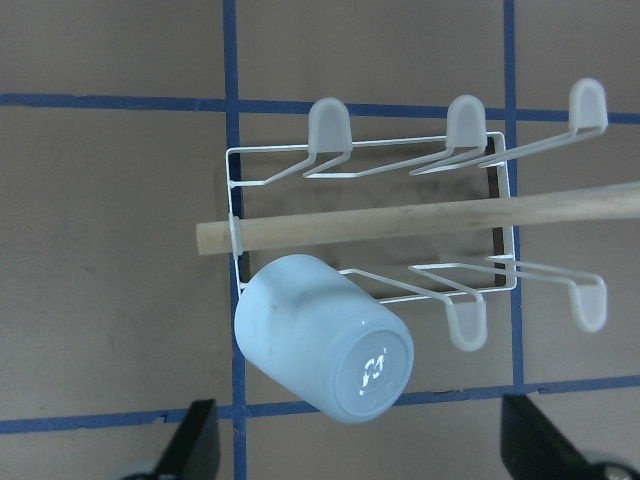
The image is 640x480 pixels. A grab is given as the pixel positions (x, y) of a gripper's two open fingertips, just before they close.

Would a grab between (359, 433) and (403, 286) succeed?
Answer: Yes

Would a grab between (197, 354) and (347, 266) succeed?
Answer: No

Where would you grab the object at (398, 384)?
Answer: [[302, 421], [344, 267]]

